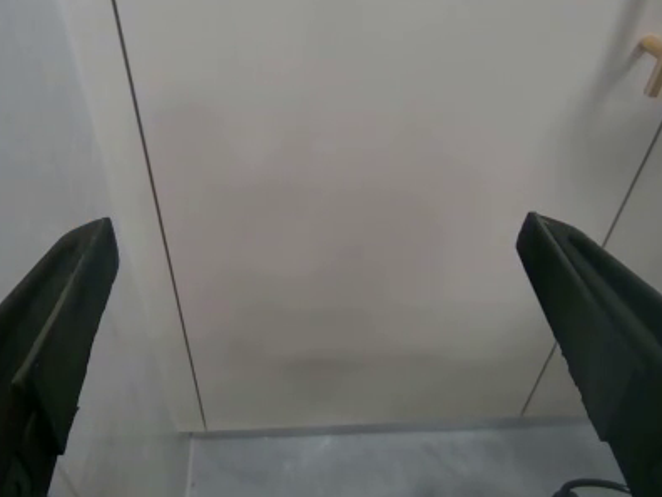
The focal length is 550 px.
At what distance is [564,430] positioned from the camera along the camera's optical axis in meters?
0.79

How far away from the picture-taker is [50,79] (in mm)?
300

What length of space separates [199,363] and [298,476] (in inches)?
9.83

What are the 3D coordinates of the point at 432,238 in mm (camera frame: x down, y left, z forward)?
(-8, -84, 467)

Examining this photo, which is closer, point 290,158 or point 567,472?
point 290,158

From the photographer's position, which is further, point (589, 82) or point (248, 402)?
point (248, 402)

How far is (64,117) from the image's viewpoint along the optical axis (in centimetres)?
31.7

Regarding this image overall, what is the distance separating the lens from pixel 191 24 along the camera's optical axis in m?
0.32

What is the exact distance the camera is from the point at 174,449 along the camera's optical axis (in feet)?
2.00

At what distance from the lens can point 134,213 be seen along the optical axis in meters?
0.41

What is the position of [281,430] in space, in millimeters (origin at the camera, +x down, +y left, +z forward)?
(247, 68, 726)

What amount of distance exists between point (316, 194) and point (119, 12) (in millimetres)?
185

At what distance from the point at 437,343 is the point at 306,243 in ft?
0.67

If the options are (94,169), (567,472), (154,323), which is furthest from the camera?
(567,472)

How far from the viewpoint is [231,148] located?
15.06 inches

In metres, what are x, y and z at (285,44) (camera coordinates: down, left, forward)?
(-0.126, 0.029, 0.337)

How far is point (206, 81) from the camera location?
0.35 m

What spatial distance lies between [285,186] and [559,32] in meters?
0.21

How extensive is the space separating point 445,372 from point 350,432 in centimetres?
20.8

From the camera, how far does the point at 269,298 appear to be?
1.610 ft

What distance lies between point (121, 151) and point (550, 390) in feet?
1.85

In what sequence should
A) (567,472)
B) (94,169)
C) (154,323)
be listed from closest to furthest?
(94,169) → (154,323) → (567,472)
